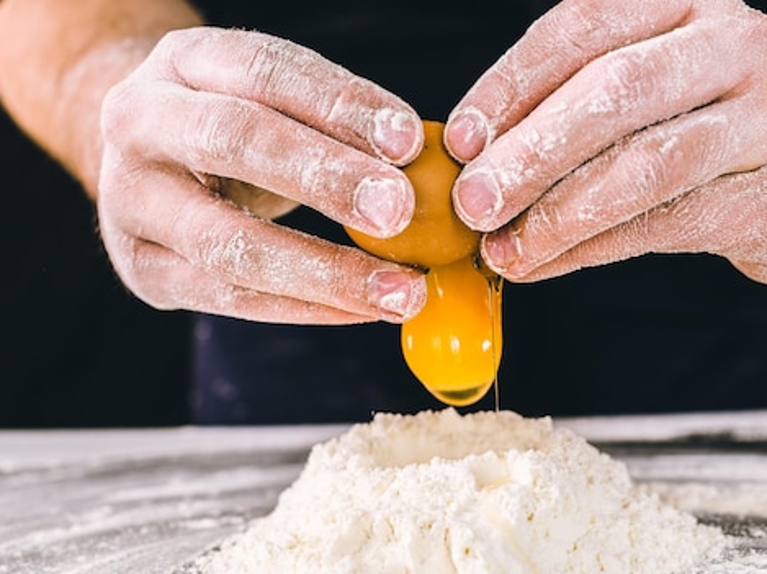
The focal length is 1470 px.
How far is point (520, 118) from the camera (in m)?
0.384
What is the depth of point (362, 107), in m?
0.380
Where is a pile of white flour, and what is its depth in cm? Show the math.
Position in the image: (458, 533)
Endpoints: (208, 558), (713, 529)
Size in the image = √((713 - 208)² + (558 - 529)²) = 506 px
Real size ≈ 13.5 cm
Distance = focal length × real size / size in the image = 1470 × 13.5 / 506 = 39.2 cm
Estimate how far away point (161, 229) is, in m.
0.425
